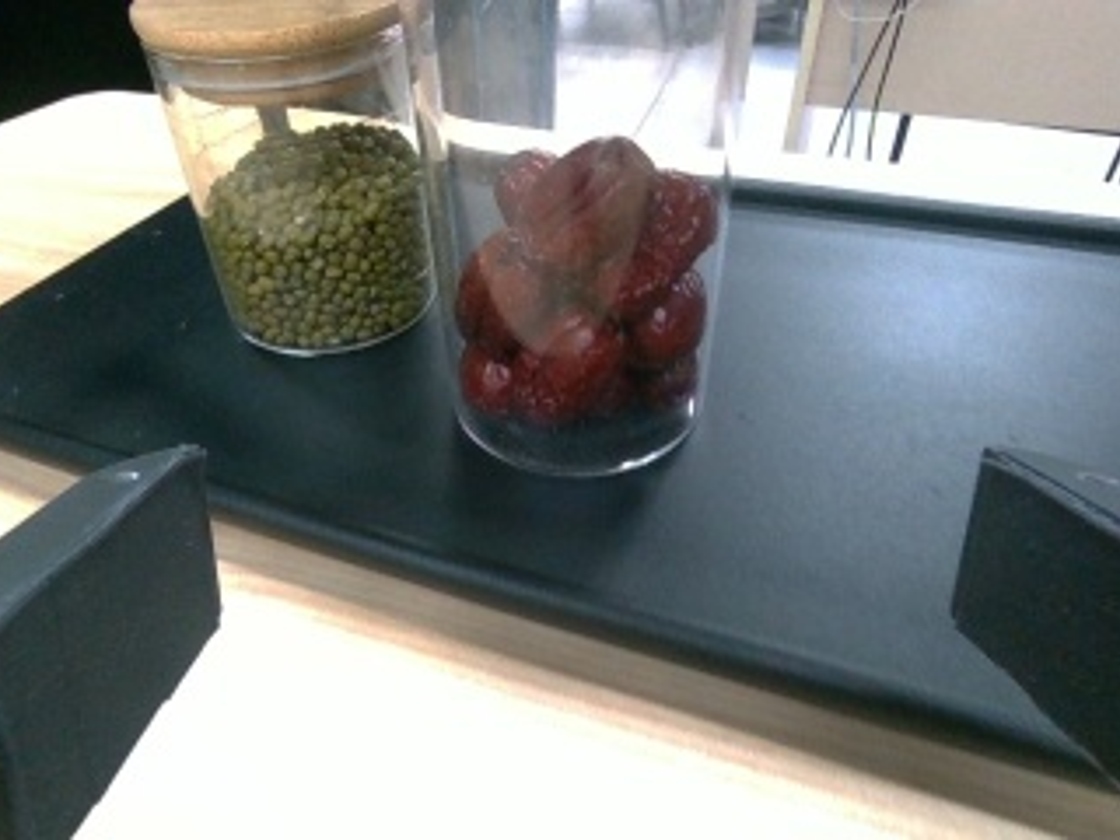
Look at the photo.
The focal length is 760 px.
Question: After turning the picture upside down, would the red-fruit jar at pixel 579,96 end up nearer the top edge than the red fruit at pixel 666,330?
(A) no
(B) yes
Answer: (A)

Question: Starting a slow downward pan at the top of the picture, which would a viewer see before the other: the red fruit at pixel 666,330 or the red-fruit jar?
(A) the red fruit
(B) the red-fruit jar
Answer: (B)

